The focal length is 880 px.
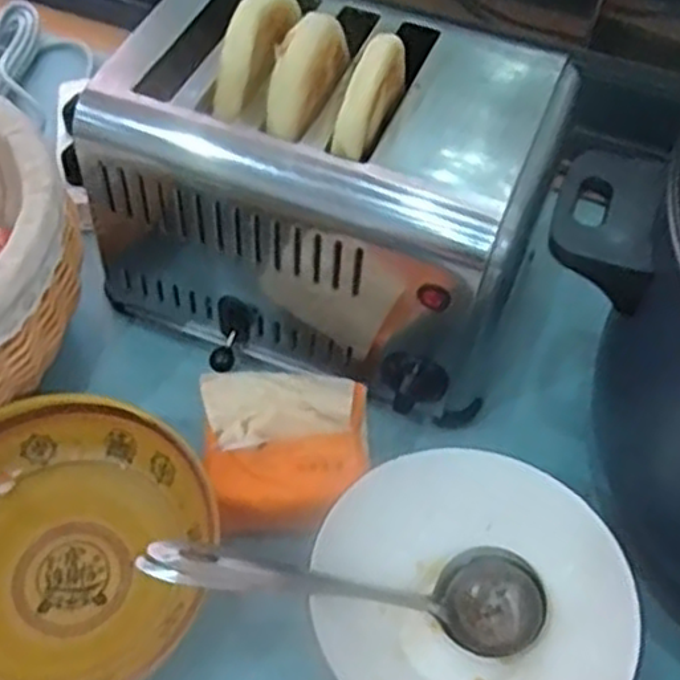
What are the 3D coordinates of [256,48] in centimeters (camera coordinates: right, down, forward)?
(-5.6, -19.5, 58.6)

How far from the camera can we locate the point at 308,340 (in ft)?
2.187

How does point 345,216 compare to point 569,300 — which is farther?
point 569,300

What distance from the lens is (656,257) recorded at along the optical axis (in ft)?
1.707

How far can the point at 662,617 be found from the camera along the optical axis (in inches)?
23.76

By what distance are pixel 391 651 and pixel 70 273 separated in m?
0.352

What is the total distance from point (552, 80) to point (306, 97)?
0.174 m

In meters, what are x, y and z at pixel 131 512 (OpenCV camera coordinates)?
(-0.145, 0.120, 0.603)

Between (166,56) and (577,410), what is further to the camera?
(577,410)

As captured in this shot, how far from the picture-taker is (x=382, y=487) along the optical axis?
58.1 centimetres

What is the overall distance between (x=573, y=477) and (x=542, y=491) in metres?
0.086

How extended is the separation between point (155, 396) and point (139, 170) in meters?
0.198

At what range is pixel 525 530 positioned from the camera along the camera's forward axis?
597mm

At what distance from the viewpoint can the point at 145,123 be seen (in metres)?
0.586

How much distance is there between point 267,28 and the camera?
0.590 m

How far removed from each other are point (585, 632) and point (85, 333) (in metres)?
0.457

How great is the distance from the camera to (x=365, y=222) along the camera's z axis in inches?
22.28

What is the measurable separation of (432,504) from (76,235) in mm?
329

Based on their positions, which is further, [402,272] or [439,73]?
[402,272]

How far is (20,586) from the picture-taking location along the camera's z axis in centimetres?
57.8

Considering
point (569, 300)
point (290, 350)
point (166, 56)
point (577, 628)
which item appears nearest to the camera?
point (577, 628)

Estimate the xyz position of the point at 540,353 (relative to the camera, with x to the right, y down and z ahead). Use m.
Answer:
(0.170, 0.011, 0.750)

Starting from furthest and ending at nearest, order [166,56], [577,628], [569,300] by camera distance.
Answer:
[569,300] → [166,56] → [577,628]
